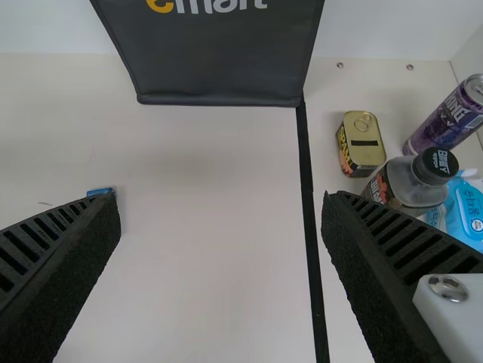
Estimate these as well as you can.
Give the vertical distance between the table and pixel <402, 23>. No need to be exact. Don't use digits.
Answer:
Eight centimetres.
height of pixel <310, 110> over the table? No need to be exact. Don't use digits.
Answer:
Zero centimetres.
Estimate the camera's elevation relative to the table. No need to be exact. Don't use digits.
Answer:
Forty-four centimetres.
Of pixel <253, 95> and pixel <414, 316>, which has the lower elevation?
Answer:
Pixel <253, 95>.
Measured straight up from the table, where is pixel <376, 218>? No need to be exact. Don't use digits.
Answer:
Thirty-five centimetres.
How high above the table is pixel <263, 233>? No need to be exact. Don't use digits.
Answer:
Zero centimetres.
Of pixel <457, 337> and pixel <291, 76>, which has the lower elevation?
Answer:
Pixel <291, 76>.
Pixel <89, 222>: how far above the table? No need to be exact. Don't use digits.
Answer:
Thirty-five centimetres.
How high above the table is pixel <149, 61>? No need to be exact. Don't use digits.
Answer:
Ten centimetres.
